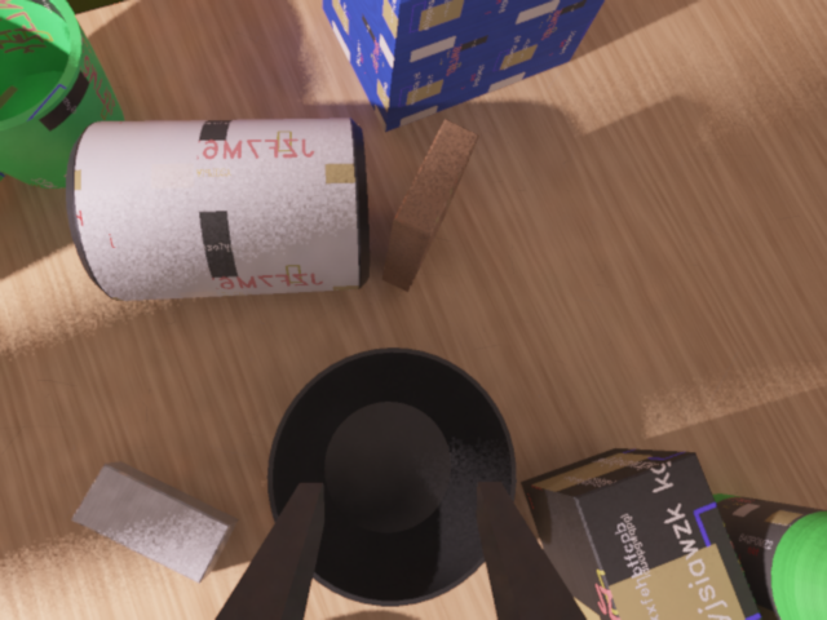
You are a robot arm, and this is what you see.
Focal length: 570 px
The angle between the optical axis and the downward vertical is 14°.
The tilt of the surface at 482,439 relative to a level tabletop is 63°.
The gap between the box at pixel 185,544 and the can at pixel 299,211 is 6.8 centimeters.
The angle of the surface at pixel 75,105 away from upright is 4°.
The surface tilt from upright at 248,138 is 66°.
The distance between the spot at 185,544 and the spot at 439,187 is 17.6 centimeters.
